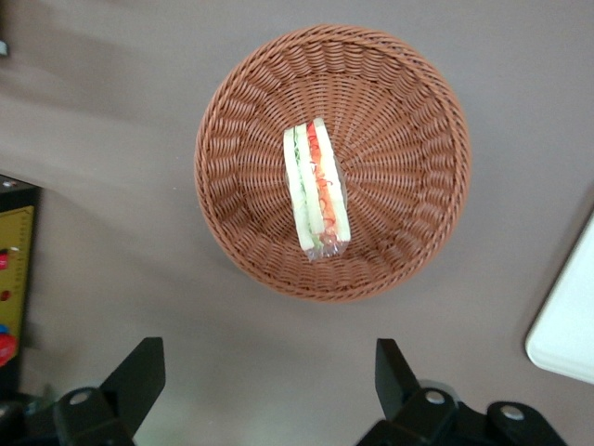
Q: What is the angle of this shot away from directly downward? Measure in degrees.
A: 15 degrees
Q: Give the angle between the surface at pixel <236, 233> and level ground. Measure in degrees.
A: 60 degrees
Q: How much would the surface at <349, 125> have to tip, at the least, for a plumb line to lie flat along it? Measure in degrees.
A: 74 degrees
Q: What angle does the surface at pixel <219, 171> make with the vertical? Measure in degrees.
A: 29 degrees
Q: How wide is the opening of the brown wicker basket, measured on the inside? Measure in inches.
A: 10.8 in
